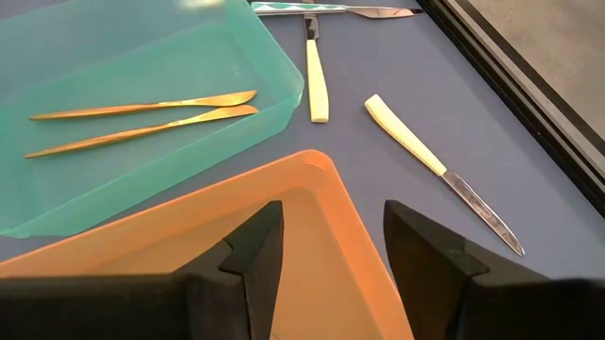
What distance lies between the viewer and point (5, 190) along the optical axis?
26.5 cm

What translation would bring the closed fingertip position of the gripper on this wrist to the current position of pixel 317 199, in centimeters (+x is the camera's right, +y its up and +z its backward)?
(0.2, -0.9, -18.1)

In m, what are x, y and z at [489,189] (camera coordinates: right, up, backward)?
(0.194, -0.020, -0.318)

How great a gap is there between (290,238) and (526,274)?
228 mm

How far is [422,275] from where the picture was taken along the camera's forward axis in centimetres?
7.7

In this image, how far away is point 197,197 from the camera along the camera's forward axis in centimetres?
22.3

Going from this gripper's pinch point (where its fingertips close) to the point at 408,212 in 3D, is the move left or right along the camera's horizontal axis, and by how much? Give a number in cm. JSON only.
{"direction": "right", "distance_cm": 2.3}

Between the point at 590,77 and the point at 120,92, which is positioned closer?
the point at 120,92

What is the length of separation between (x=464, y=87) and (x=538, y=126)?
9.2 centimetres

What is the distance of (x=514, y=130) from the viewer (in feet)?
1.15

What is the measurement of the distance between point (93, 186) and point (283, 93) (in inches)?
7.81

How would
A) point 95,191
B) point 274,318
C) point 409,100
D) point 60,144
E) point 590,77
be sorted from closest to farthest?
1. point 95,191
2. point 274,318
3. point 60,144
4. point 409,100
5. point 590,77

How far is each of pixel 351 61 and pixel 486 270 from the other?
1.104 feet

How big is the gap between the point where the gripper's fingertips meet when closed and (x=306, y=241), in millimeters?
175

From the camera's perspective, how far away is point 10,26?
0.27m

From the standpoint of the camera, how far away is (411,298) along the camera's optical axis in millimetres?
84

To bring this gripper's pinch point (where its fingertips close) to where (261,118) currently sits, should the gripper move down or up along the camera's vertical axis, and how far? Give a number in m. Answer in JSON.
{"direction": "up", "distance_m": 0.063}

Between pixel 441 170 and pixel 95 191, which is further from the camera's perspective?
pixel 441 170

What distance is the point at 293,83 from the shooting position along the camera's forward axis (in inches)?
11.03

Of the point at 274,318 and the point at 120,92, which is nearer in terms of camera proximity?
the point at 274,318

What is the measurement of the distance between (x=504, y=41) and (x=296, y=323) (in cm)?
193.6

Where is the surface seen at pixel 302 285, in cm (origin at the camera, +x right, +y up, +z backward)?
(-0.2, -10.0, -26.3)

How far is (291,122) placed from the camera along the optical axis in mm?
323

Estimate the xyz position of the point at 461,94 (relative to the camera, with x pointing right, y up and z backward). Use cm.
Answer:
(18.7, 9.0, -36.1)

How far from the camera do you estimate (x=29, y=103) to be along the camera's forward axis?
0.30 meters

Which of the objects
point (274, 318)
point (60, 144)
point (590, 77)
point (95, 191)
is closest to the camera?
point (95, 191)

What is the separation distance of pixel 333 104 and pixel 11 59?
0.31 meters
